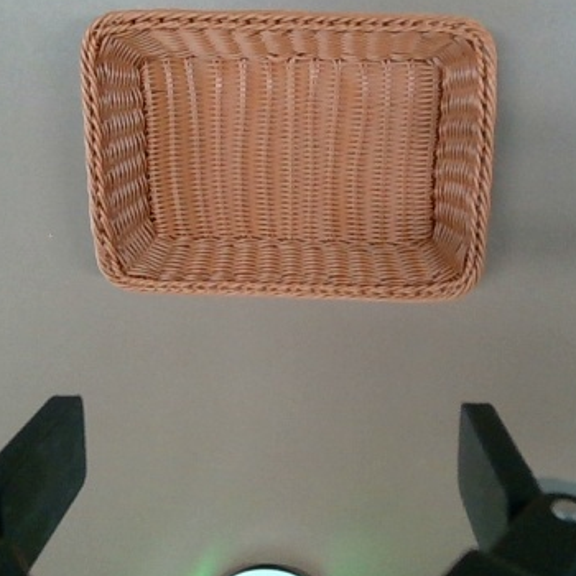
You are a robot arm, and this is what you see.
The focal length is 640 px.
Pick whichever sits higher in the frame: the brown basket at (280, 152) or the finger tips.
the brown basket at (280, 152)

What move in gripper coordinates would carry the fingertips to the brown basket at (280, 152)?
left by 21 mm, up by 65 mm and forward by 444 mm

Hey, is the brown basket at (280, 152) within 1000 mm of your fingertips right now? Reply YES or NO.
YES

